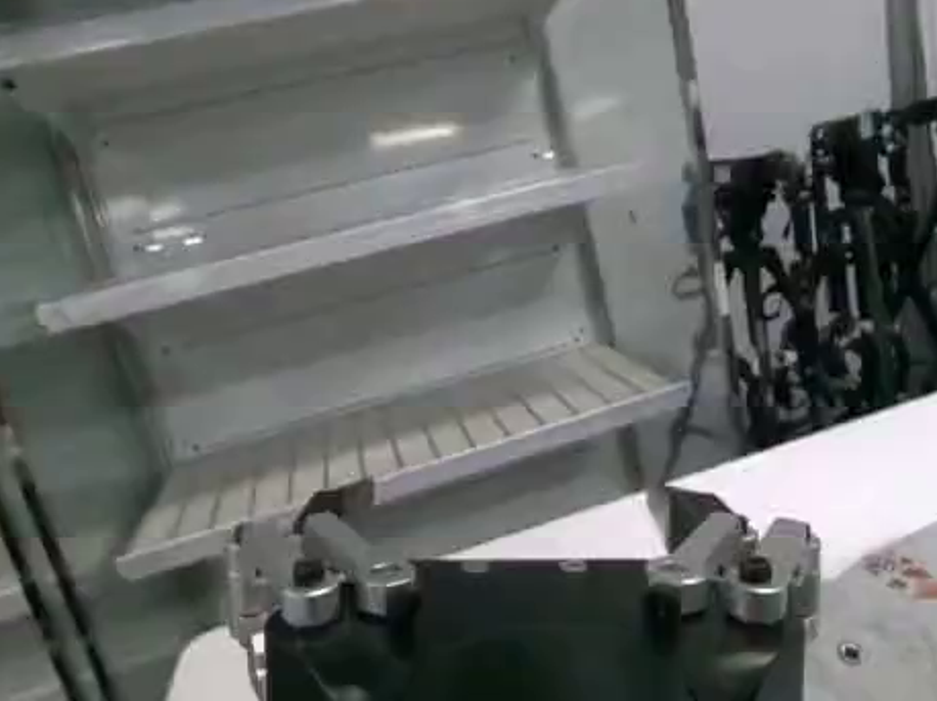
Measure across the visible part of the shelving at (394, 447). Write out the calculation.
Real size ≈ 88.0 cm
Opposite edges: (139, 525), (648, 371)
Size in the image = sqrt((648 - 139)^2 + (525 - 371)^2) = 532 px
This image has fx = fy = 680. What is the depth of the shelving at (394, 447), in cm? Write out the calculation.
Depth = focal length * real size / size in the image = 680 * 88.0 / 532 = 112.5 cm
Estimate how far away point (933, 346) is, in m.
1.488
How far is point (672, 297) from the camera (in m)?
1.107
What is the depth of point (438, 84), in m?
1.331
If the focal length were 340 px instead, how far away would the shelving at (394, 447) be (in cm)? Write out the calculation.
Depth = focal length * real size / size in the image = 340 * 88.0 / 532 = 56.2 cm
